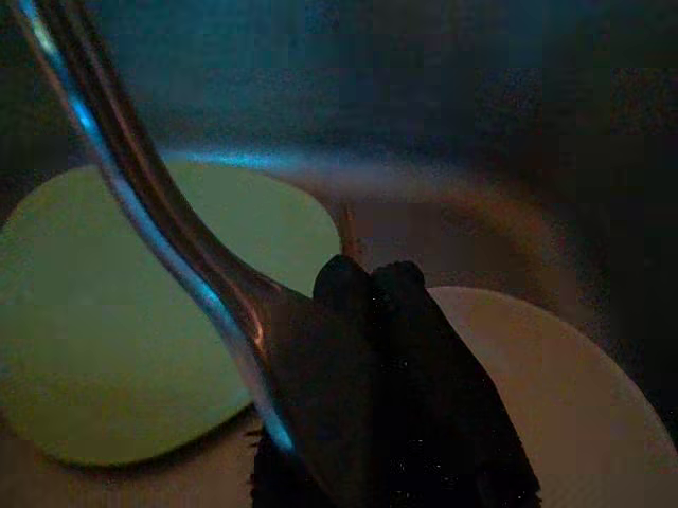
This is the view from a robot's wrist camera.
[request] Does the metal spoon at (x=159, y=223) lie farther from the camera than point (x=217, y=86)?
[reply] No
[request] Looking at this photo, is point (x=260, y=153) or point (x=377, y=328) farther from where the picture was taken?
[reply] point (x=260, y=153)
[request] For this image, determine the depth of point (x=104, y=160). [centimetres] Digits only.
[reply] 6.2
